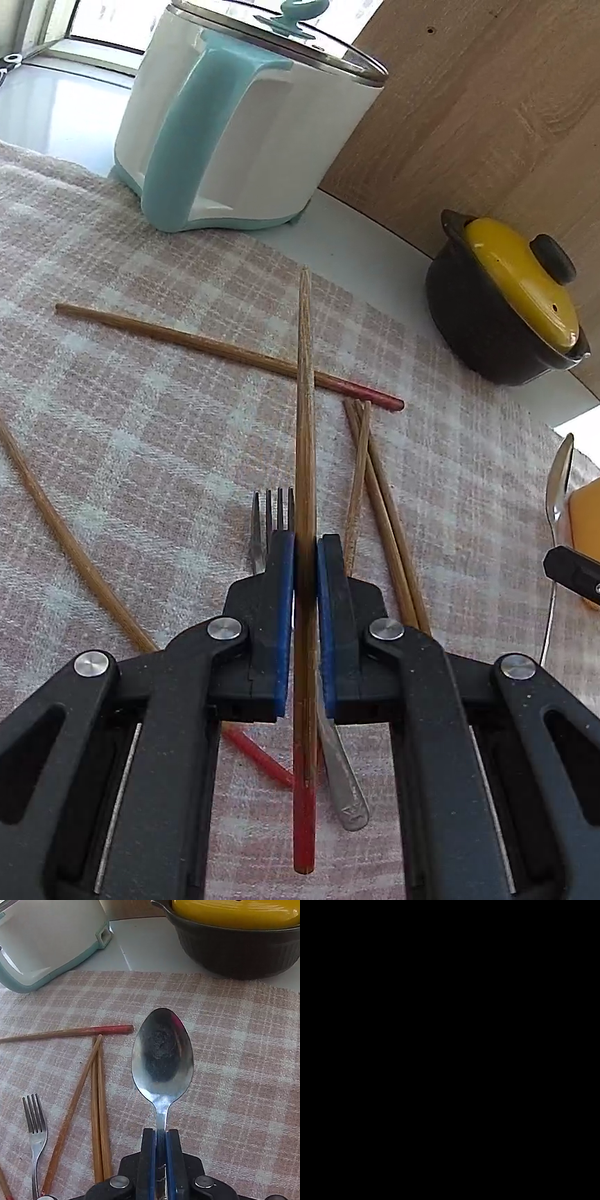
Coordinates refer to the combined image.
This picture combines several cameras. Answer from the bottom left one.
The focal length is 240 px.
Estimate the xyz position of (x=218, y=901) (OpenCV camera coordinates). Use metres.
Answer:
(0.060, -0.136, 0.179)

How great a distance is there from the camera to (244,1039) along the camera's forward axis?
0.202 m

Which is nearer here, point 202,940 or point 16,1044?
point 202,940

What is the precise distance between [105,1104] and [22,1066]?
130mm

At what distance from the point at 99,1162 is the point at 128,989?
0.620 ft

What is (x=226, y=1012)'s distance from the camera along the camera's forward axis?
0.221 m

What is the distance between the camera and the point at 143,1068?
135 millimetres

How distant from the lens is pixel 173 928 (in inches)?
12.94

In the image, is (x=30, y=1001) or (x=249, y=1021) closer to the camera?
(x=249, y=1021)

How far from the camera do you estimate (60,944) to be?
0.959ft

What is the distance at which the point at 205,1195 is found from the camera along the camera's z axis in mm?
67

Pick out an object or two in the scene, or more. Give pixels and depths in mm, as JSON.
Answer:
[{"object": "fork", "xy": [35, 1125], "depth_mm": 211}, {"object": "spoon", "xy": [162, 1055], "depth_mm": 133}, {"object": "pot", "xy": [239, 915], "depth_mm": 172}]

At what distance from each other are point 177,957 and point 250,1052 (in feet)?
0.522

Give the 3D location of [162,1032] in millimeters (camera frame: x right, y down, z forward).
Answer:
(7, -10, 138)

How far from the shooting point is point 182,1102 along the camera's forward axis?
0.616ft

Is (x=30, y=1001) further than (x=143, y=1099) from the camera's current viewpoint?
Yes

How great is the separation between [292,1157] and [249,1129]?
0.043 m

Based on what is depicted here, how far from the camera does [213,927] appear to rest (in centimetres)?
17.9
